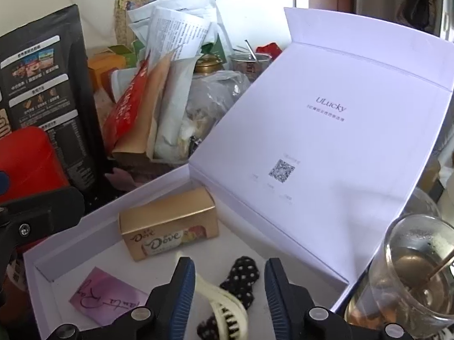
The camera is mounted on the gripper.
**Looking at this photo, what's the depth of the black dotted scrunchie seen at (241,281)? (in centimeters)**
22.5 centimeters

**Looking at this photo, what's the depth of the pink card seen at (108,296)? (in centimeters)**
21.3 centimeters

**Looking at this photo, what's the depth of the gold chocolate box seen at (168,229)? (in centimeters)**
25.0 centimeters

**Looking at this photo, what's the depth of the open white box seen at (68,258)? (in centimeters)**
24.2 centimeters

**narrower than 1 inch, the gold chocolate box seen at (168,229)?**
no

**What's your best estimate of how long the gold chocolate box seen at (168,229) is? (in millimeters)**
99 millimeters

